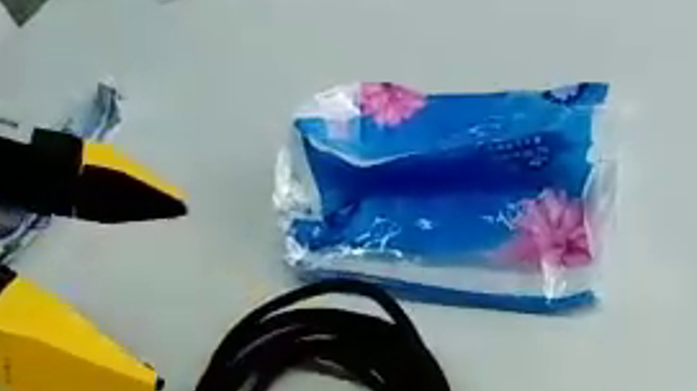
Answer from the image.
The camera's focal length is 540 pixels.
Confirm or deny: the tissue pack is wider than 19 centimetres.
no

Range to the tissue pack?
21.4 centimetres

